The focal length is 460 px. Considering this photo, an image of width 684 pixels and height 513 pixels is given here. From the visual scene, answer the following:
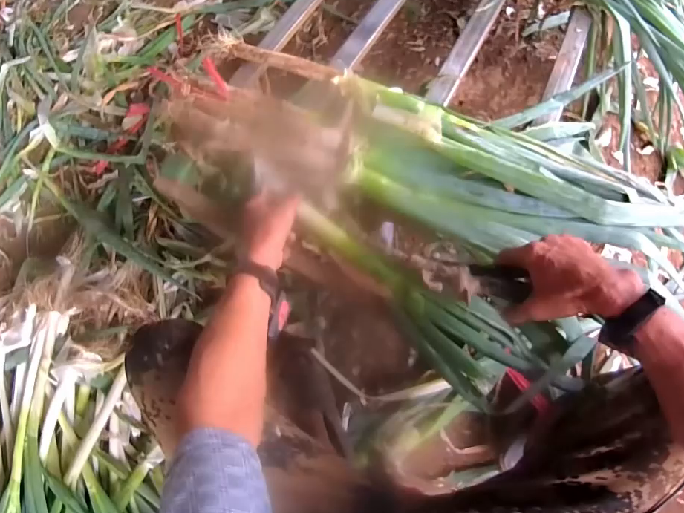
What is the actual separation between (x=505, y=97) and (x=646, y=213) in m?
0.58

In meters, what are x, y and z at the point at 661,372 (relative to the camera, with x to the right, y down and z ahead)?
(0.275, 0.115, 0.322)

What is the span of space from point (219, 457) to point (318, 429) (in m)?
0.46

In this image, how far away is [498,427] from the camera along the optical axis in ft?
2.57

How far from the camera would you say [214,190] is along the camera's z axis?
70.7 centimetres

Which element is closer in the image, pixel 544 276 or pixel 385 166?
pixel 544 276

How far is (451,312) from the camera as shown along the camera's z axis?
562 millimetres

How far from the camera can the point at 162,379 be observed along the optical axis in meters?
0.42

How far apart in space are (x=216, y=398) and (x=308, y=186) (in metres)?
0.36

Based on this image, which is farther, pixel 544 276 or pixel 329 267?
pixel 329 267

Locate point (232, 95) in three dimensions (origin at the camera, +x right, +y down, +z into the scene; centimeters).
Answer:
(-17.8, -24.9, 67.8)

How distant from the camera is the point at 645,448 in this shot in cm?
35.2

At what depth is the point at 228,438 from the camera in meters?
0.33

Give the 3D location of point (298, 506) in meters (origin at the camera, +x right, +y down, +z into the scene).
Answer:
(-0.051, 0.264, 0.427)

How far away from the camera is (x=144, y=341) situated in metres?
0.44

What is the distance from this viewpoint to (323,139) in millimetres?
622

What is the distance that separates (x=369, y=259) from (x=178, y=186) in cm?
33.3

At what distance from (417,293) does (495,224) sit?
0.13 meters

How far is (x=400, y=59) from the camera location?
3.410 feet

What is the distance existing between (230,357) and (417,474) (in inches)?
22.41
